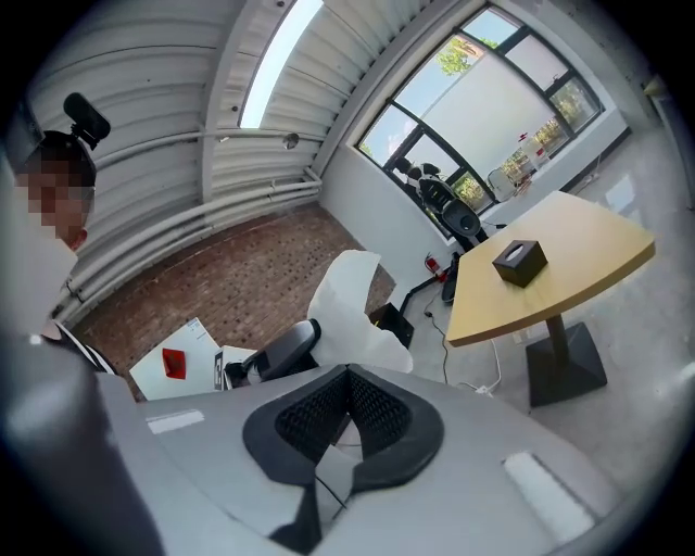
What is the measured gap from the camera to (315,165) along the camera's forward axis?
239.6cm

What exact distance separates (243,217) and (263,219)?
0.307 metres

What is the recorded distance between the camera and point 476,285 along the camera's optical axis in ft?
1.699

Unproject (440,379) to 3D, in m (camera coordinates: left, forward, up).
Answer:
(-0.702, 1.046, -0.756)

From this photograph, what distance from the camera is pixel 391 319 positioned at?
1.806m

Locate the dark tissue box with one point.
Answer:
(519, 261)

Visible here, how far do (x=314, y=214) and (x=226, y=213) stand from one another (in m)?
1.444

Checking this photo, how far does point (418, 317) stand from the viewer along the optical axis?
2.065 meters

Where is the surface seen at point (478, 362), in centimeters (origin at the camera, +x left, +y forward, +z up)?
(-89.8, 89.0, -56.4)

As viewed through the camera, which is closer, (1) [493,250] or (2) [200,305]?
(1) [493,250]

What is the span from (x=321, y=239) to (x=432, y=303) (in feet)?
6.070

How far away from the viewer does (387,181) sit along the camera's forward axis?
2.190 meters

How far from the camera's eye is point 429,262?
7.500ft

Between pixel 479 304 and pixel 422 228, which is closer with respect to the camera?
pixel 479 304

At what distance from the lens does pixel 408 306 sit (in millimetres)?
2558

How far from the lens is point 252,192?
1.609 m

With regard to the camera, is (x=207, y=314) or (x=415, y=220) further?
(x=415, y=220)

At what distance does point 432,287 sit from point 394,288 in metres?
0.660
